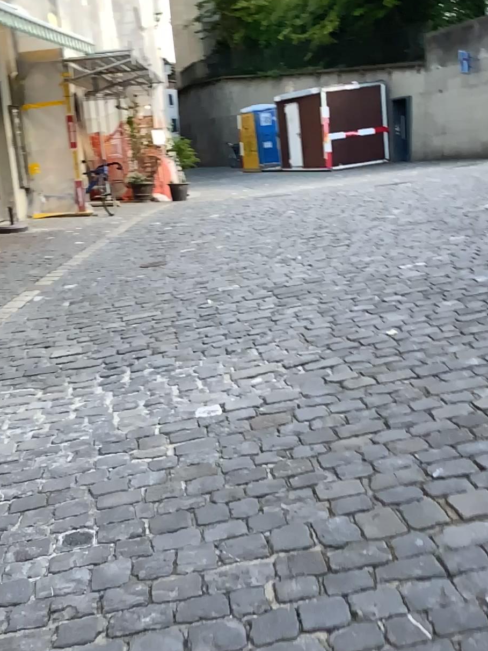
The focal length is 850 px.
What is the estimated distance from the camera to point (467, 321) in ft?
14.9

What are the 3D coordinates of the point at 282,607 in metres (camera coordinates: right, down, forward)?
(0.10, 0.74, 2.23)

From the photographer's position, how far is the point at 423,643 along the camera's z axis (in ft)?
6.53

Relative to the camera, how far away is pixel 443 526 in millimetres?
2503

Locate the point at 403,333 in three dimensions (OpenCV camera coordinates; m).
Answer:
(0.84, 0.04, 4.52)

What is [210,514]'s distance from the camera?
2788 mm

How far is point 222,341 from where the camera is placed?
495cm

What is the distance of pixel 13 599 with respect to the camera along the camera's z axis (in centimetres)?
244

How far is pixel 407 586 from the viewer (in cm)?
223

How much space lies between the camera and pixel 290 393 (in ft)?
12.7

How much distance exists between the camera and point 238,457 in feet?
10.5

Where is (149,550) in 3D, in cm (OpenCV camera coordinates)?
(-29, 70, 261)
